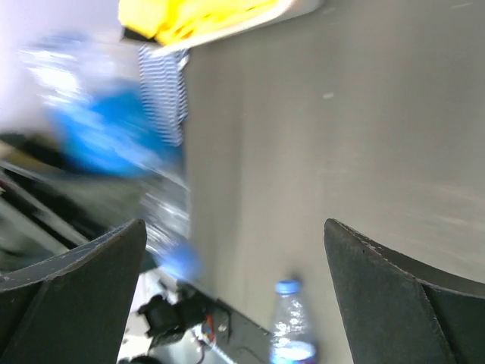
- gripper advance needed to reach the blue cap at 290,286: 10 cm
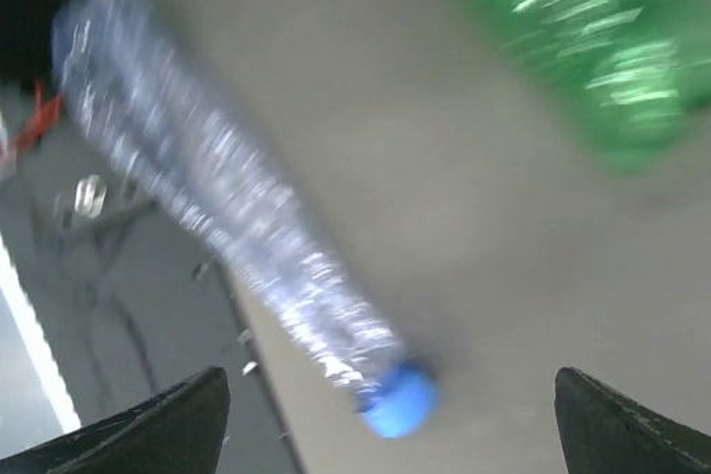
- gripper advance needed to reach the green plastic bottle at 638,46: 10 cm
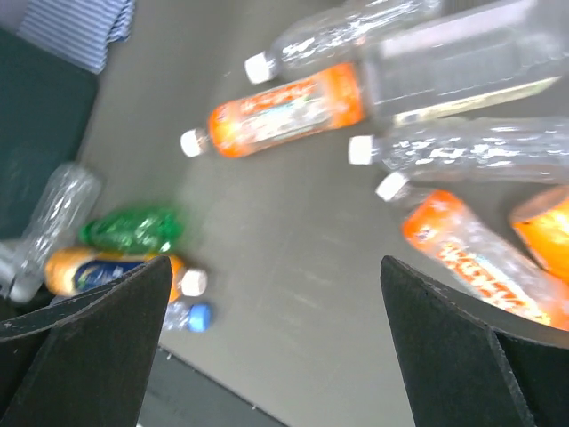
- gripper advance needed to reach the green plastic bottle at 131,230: 18 cm
